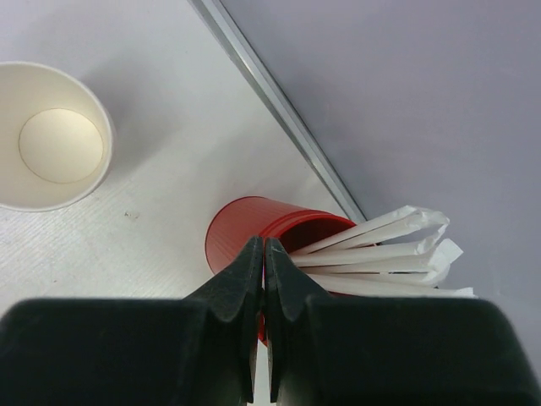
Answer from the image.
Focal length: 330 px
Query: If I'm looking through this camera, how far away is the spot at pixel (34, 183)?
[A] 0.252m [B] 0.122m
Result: A
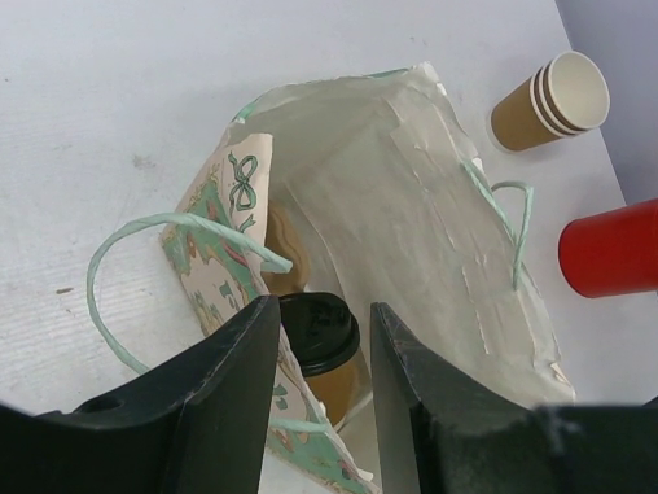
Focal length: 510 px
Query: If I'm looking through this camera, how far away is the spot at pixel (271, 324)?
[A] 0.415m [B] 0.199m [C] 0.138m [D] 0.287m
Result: C
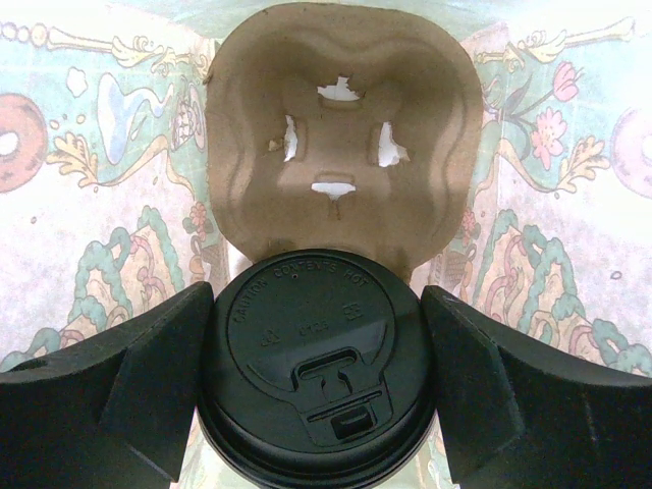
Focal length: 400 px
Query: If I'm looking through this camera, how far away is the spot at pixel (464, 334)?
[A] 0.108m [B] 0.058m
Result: A
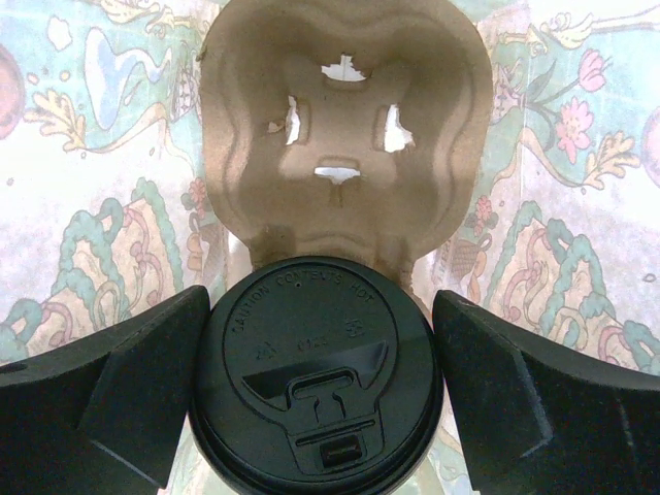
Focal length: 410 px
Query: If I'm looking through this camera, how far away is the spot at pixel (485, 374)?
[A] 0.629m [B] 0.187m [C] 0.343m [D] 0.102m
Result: D
